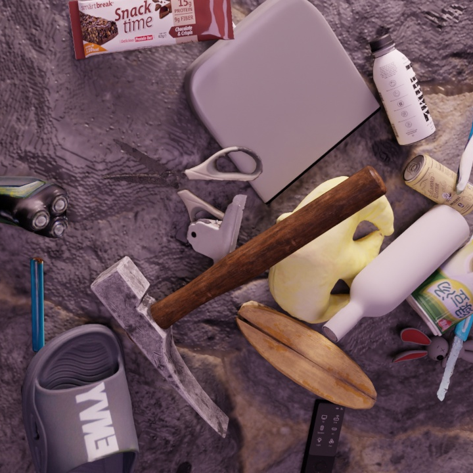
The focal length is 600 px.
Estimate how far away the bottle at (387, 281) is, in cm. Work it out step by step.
Opposite edges: (327, 337), (460, 213)
True size across the view ~ 19.4 cm
Size in pixels = sqrt((460 - 327)**2 + (337 - 213)**2) = 182 px
Depth = focal length * true size / size in pixels = 600 * 19.4 / 182 = 64.0 cm
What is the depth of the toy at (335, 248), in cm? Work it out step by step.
Opposite edges: (384, 195), (302, 321)
True size across the view ~ 16.1 cm
Size in pixels = sqrt((384 - 302)**2 + (321 - 195)**2) = 150 px
Depth = focal length * true size / size in pixels = 600 * 16.1 / 150 = 64.4 cm
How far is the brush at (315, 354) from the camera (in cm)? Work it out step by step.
Opposite edges: (237, 310), (374, 404)
True size across the view ~ 18.6 cm
Size in pixels = sqrt((374 - 237)**2 + (404 - 310)**2) = 166 px
Depth = focal length * true size / size in pixels = 600 * 18.6 / 166 = 67.2 cm
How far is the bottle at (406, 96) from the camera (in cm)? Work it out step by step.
Opposite edges: (378, 36), (419, 140)
True size across the view ~ 11.9 cm
Size in pixels = sqrt((419 - 378)**2 + (140 - 36)**2) = 112 px
Depth = focal length * true size / size in pixels = 600 * 11.9 / 112 = 63.8 cm
